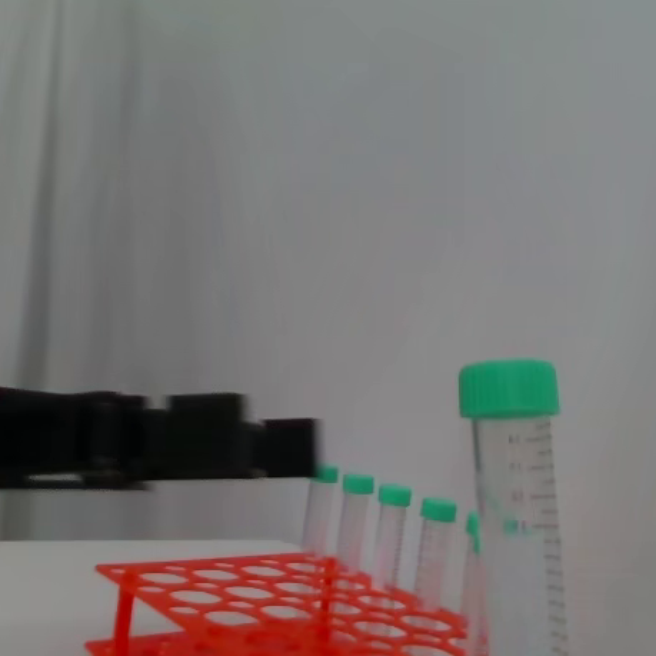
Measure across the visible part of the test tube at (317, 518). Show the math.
True span ≈ 5.5 cm
Edges: (312, 551), (326, 465)
Apparent span = sqrt((326 - 312)^2 + (551 - 465)^2) = 87 px
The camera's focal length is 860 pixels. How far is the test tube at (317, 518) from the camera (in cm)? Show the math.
Distance = focal length * true span / apparent span = 860 * 5.5 / 87 = 54.4 cm
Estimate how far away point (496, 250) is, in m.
0.661
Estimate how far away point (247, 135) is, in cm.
97.6
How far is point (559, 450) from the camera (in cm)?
59.9
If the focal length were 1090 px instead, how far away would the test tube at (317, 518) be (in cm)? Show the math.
Distance = focal length * true span / apparent span = 1090 * 5.5 / 87 = 68.9 cm
